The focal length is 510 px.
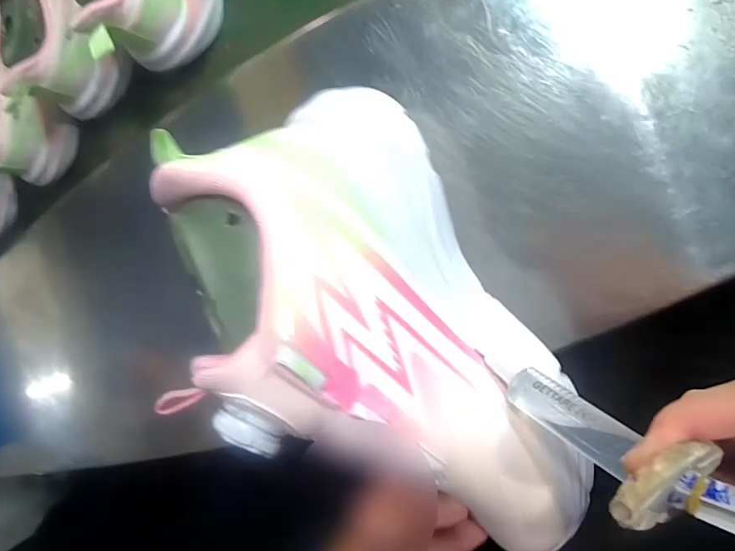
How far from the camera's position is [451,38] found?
25.8 cm

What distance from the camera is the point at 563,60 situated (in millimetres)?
240

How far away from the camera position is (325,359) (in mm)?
187

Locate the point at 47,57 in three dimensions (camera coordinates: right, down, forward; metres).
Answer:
(-0.242, -0.145, 0.295)

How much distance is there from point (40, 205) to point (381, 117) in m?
0.382

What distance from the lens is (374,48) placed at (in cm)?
27.4

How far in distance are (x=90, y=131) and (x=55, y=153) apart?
38 millimetres

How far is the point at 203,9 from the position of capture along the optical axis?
313 millimetres

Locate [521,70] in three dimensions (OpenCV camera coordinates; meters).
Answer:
(0.081, -0.110, 0.250)

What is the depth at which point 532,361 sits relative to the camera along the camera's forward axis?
8.25 inches

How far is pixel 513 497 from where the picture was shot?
19.6cm

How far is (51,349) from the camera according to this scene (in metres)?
0.430

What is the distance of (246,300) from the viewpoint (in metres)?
0.200

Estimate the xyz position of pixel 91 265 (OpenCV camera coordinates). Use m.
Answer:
(-0.240, -0.002, 0.396)

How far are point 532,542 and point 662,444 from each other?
0.113 m
